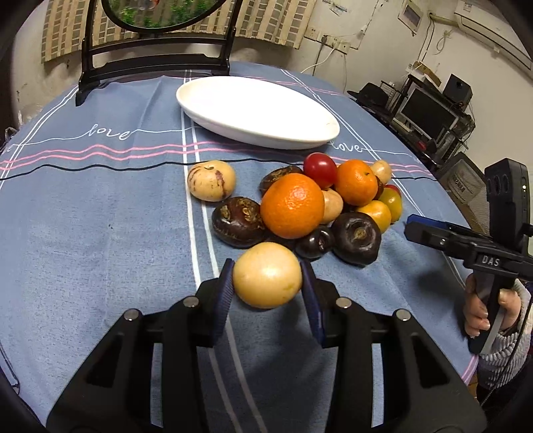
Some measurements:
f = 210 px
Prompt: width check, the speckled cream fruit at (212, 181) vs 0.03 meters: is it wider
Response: yep

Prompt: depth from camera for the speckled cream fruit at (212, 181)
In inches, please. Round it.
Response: approx. 6 inches

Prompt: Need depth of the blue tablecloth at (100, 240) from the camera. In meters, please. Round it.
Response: approx. 0.12 meters

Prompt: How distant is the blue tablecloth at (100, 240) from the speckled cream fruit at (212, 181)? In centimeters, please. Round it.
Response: approx. 10 centimeters

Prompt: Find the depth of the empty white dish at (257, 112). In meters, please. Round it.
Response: approx. 0.31 meters

